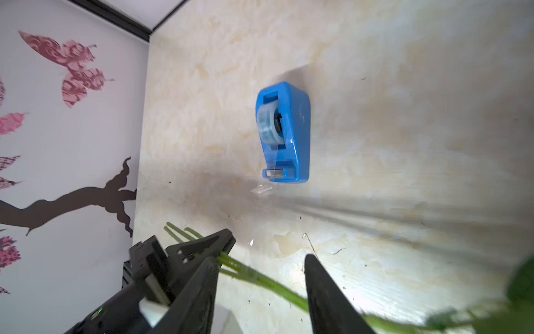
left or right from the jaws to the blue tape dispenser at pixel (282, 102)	right
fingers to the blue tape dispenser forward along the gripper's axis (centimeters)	16.5
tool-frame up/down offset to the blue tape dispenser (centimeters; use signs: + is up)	4.6
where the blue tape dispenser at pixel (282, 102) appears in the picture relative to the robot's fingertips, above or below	above
